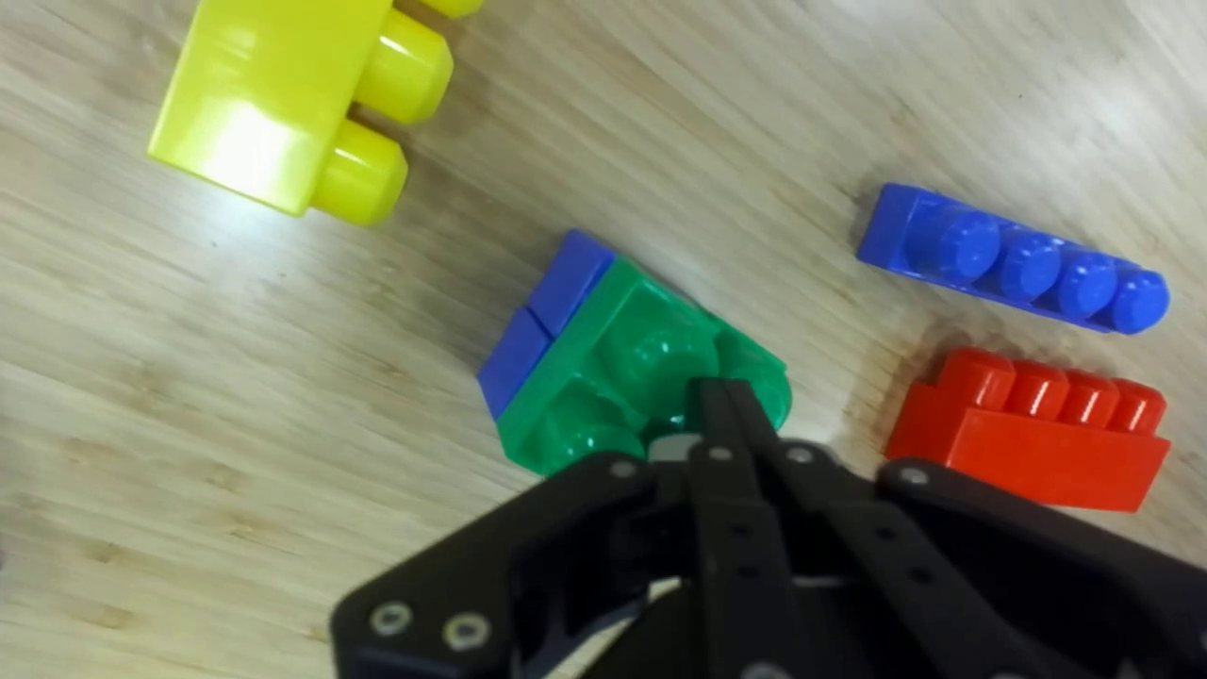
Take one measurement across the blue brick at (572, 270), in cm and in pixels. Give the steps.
Physical size ≈ 3.2 cm
Opposite edges: (537, 319), (595, 240)
Size in the image = √((595 - 537)² + (319 - 240)²) = 98 px
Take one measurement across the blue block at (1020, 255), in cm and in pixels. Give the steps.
Physical size ≈ 2.9 cm
Opposite edges: (1005, 302), (1030, 228)
Size in the image = √((1030 - 1005)² + (302 - 228)²) = 78 px
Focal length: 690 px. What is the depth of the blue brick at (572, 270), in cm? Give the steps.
Depth = focal length · physical size / size in the image = 690 · 3.2 / 98 = 22.5 cm
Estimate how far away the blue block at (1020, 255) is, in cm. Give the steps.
Depth = focal length · physical size / size in the image = 690 · 2.9 / 78 = 25.7 cm
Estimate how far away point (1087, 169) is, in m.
0.295
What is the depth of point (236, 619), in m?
0.253
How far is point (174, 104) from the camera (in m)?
0.166
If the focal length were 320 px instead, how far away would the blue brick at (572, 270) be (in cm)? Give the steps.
Depth = focal length · physical size / size in the image = 320 · 3.2 / 98 = 10.4 cm
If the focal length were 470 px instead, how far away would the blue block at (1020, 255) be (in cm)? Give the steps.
Depth = focal length · physical size / size in the image = 470 · 2.9 / 78 = 17.5 cm
